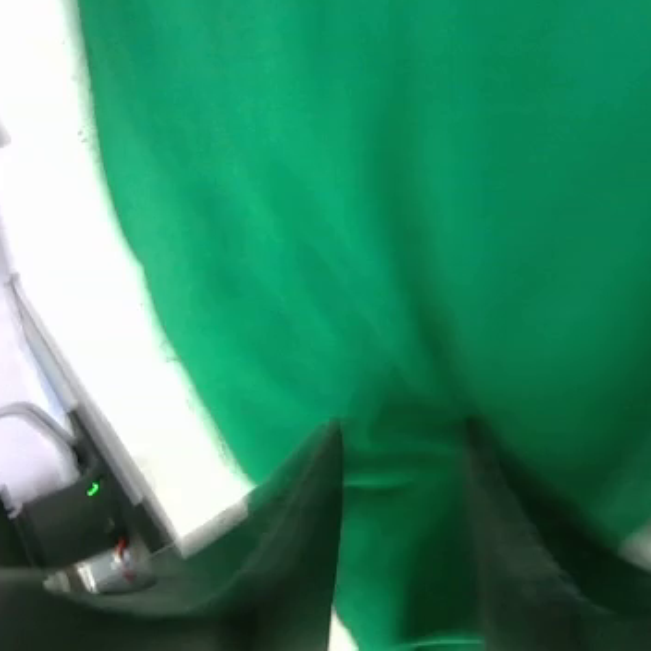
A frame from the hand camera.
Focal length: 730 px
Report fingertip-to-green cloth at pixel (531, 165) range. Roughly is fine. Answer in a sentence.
That's about 0.07 meters.
